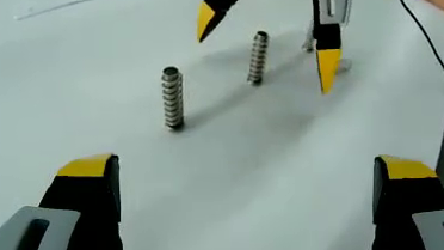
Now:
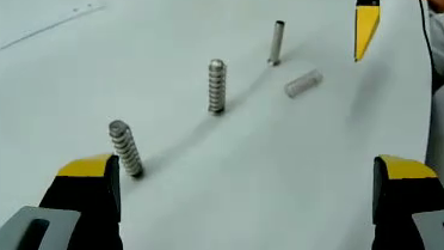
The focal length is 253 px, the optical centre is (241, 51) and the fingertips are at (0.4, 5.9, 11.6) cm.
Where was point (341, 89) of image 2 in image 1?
[365, 84]
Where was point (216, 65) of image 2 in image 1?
[261, 37]
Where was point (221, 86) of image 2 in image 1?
[263, 57]
